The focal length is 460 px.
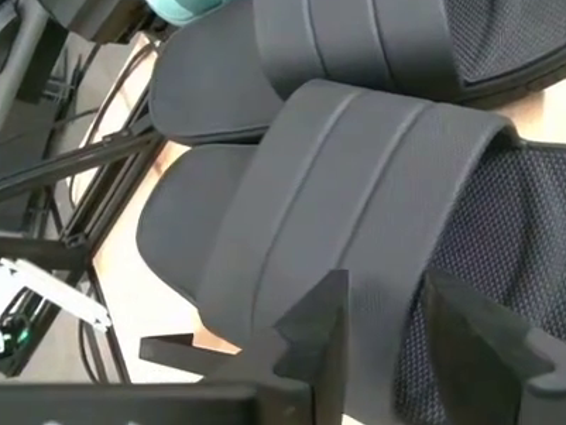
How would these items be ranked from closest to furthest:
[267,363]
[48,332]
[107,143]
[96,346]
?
[267,363], [107,143], [96,346], [48,332]

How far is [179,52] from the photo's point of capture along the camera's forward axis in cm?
27.4

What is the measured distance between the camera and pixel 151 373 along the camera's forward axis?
1.845 feet

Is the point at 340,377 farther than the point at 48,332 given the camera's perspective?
No

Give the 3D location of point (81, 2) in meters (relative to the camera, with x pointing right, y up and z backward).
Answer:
(-0.174, 0.184, -0.425)

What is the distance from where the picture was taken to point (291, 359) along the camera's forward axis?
64 millimetres

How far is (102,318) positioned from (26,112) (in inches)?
18.69

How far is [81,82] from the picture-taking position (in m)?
2.782

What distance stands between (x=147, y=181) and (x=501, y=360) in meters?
0.599

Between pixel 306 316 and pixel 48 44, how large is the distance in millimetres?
912

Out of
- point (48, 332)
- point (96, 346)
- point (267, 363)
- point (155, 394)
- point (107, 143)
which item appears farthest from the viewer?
point (48, 332)

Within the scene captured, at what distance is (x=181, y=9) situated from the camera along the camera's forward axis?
28.8cm

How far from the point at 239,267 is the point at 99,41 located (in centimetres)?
38.7

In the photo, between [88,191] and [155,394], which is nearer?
[155,394]

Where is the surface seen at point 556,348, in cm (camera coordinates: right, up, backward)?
(4.0, -2.0, -6.3)

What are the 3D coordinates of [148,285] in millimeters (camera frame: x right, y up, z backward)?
(-160, -89, -587)

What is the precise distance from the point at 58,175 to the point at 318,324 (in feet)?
1.865

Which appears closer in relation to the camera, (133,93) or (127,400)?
(127,400)

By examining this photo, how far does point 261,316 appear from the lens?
15.2 cm

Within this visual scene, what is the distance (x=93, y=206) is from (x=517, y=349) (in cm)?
68.7

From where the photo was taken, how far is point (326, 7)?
16.2 centimetres

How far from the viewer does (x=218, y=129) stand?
238mm

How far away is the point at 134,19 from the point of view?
0.459m
